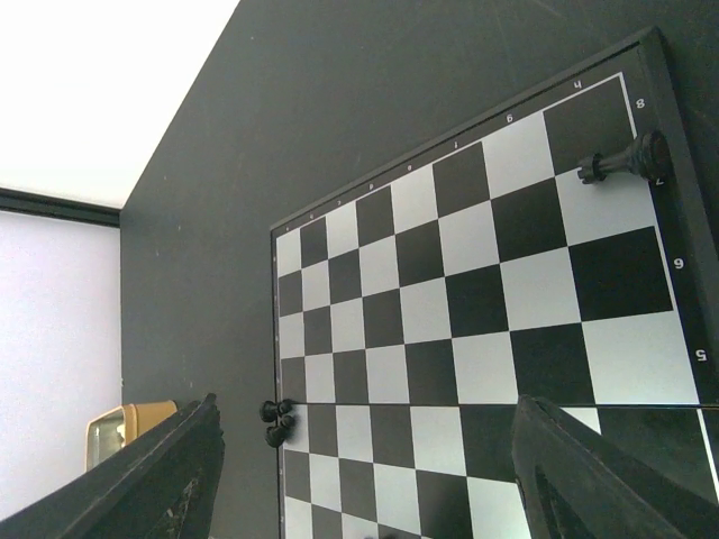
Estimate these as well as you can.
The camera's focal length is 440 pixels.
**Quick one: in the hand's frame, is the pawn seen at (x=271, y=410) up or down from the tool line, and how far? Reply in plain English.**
The gripper's vertical error to the pawn seen at (x=271, y=410), expressed in its own frame, is 0.158 m down.

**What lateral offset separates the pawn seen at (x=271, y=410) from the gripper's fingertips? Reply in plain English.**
0.066 m to the left.

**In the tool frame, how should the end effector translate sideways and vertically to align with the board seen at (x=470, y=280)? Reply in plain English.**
It's 0.051 m to the right and 0.026 m down in the gripper's frame.

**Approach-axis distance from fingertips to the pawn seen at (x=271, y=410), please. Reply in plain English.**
Roughly 0.169 m.

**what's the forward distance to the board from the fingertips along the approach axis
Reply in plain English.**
I'd say 0.120 m.

